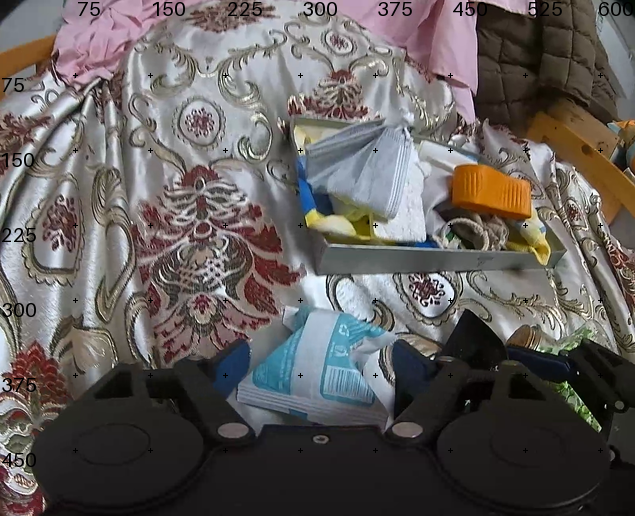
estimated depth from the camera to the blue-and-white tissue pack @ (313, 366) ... 129 mm.
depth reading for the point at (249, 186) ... 257 mm.
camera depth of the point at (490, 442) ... 49 mm.
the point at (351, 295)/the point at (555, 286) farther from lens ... The point at (555, 286).
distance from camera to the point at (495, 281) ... 277 mm.
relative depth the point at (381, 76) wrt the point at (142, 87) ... 130 mm.
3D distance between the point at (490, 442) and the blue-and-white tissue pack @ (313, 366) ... 90 mm.
